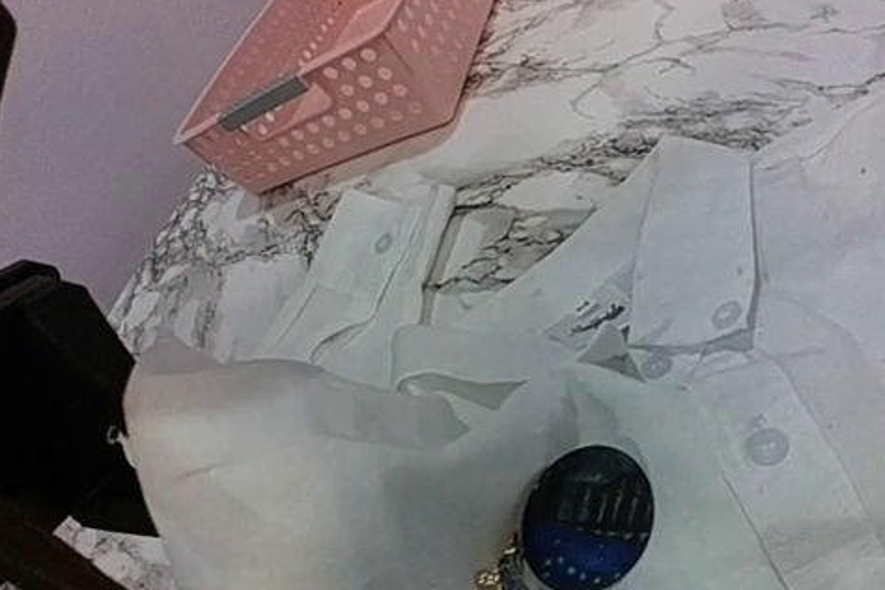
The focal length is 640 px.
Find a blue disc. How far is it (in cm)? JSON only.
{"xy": [590, 506], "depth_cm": 19.3}
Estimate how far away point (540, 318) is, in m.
0.27
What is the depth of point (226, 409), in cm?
12.1
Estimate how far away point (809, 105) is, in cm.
25.3
